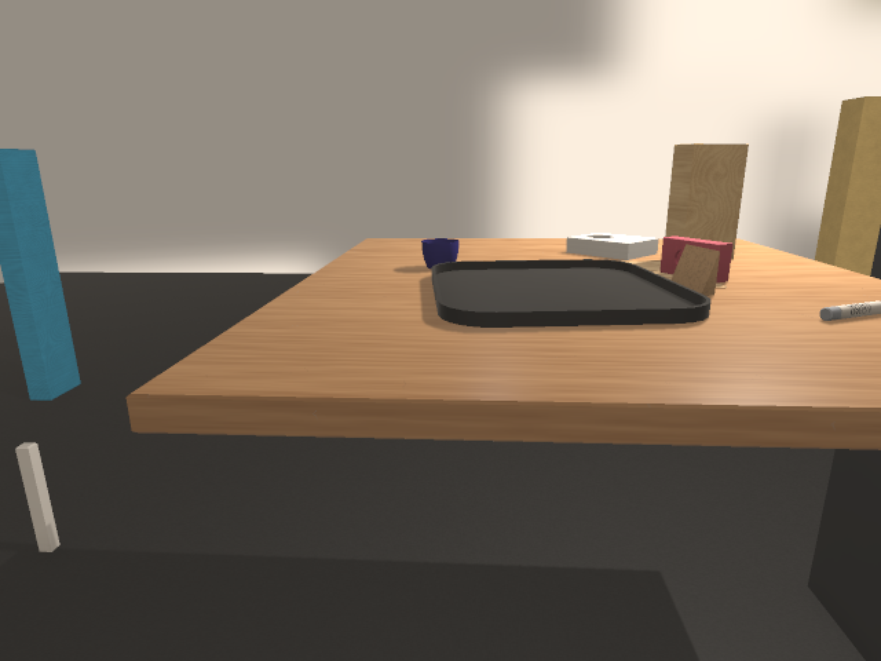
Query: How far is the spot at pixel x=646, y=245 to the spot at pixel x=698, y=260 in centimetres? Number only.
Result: 27.2
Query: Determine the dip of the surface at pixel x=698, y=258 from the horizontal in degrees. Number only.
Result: 70
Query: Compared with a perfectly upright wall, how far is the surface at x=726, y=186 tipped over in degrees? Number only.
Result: 0
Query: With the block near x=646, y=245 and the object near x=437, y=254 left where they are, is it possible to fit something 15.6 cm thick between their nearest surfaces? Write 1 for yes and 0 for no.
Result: 1
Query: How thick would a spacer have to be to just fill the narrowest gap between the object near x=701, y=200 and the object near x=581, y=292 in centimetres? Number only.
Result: 13.5
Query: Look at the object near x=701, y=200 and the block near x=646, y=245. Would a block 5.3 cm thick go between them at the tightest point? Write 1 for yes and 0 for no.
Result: 0
